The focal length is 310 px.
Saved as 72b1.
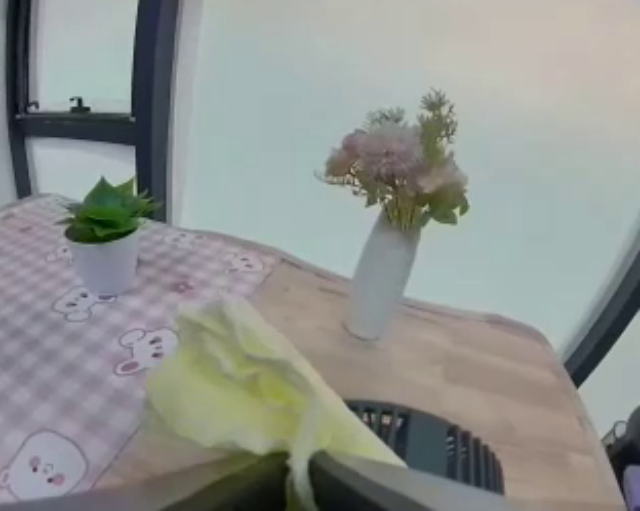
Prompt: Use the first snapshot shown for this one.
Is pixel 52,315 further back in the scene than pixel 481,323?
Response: no

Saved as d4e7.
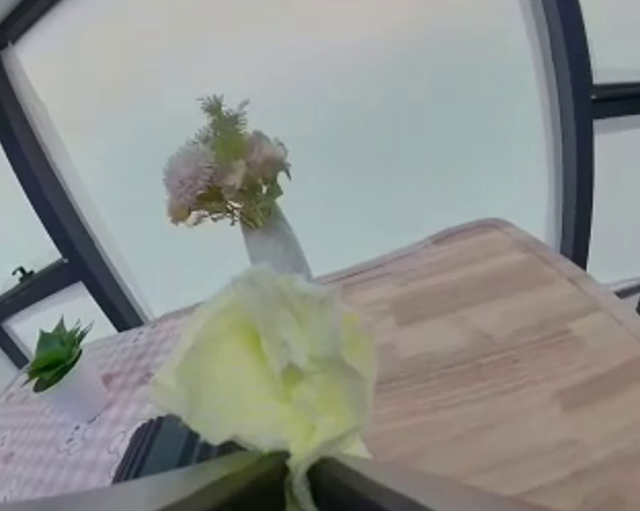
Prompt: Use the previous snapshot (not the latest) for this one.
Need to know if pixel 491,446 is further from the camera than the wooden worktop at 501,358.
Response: no

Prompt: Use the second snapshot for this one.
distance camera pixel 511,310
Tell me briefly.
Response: It's 0.352 m away.

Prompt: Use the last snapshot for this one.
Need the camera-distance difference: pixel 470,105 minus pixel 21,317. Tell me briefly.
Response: About -0.281 m.

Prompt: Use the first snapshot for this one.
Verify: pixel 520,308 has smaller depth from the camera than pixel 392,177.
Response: no

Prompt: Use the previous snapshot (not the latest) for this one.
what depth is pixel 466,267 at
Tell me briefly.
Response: Roughly 0.959 m from the viewpoint.

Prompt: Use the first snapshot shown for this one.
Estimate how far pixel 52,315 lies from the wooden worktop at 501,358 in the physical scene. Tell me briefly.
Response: Close to 0.720 m.

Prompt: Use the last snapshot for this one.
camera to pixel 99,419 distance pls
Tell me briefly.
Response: The depth is 0.395 m.

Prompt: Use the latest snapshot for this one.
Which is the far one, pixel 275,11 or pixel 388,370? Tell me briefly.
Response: Pixel 275,11, by depth.

